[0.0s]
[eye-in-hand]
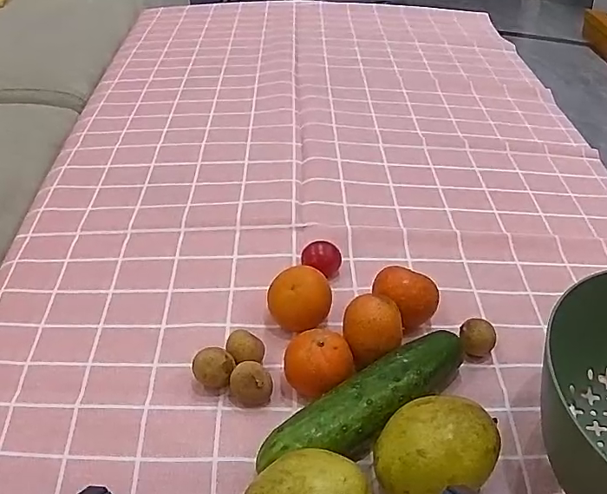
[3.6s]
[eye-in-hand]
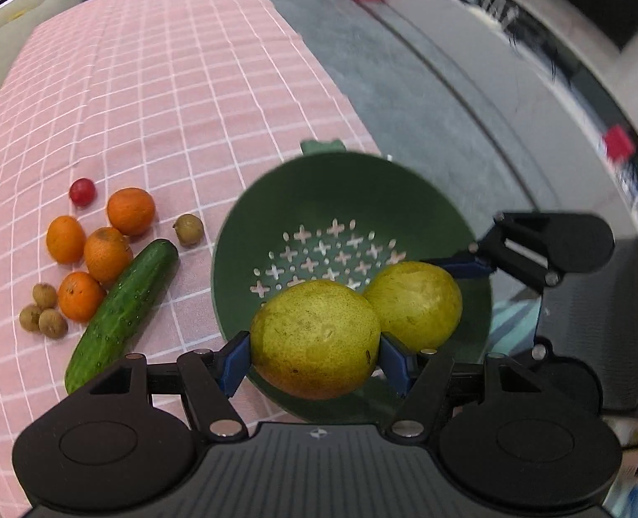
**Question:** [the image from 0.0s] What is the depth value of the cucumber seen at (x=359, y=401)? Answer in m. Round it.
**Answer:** 0.36

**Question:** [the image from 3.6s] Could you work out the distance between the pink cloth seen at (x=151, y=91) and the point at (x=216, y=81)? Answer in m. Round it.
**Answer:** 0.09

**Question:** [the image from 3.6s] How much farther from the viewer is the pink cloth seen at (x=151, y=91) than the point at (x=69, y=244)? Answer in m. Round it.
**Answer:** 0.11

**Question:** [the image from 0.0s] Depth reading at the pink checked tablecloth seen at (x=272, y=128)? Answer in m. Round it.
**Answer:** 0.70

